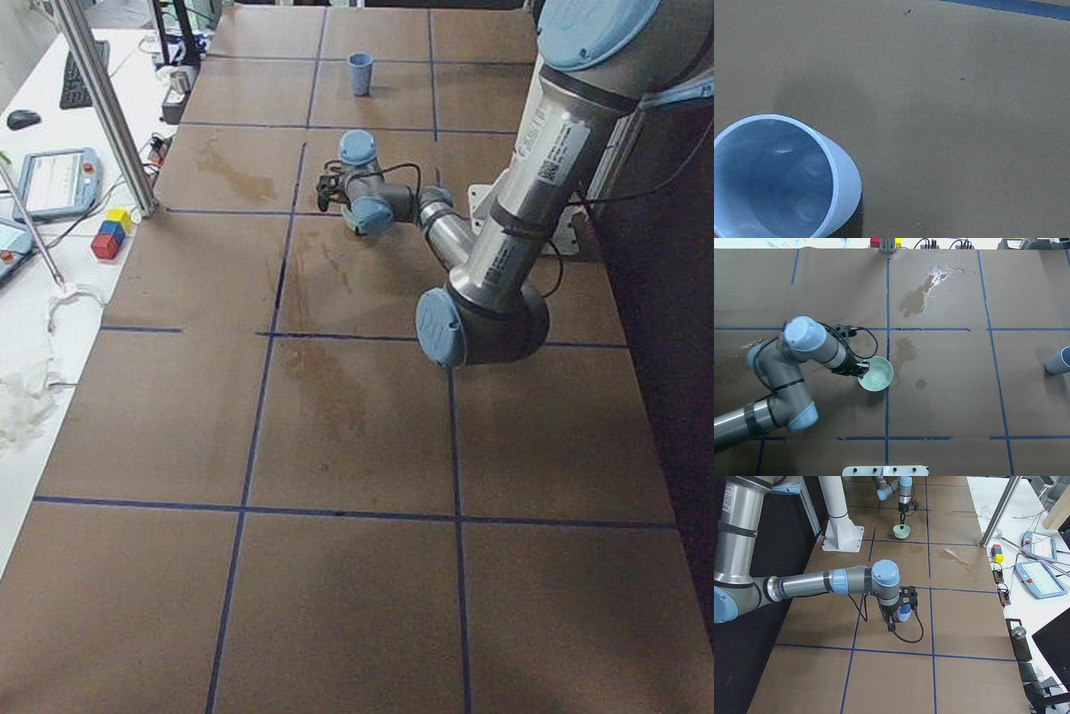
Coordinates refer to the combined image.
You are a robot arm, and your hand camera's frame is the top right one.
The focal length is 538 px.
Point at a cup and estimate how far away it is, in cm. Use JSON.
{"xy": [770, 189], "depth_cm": 37.0}
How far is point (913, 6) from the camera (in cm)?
40.0
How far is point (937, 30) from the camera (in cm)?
39.8
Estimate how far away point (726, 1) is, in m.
0.407
